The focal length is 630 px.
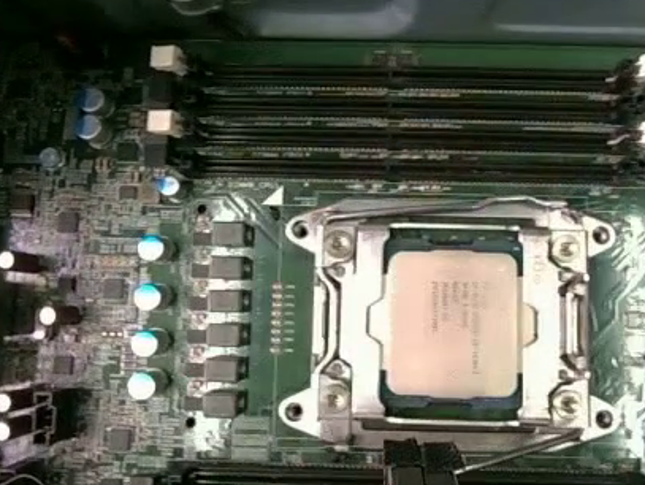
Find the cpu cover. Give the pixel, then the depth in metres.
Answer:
[325, 311], 0.193 metres

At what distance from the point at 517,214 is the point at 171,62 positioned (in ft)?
0.375

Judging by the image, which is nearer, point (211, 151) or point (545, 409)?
point (545, 409)

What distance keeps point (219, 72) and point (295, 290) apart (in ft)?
0.244

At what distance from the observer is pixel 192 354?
0.199 meters

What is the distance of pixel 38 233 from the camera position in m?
0.209

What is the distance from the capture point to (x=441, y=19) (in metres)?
0.189

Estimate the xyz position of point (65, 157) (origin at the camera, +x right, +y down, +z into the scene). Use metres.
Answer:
(-0.083, -0.028, 0.211)

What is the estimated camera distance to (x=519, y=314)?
0.599ft

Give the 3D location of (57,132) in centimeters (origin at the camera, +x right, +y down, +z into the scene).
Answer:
(-8.6, -3.6, 21.2)

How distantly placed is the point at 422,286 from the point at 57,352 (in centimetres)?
11.6

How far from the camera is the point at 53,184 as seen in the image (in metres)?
0.210

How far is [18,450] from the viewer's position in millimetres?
202

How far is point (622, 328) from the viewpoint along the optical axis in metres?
0.186

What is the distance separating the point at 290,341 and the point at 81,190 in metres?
0.083

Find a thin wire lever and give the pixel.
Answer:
(530,447)

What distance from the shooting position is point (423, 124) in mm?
196
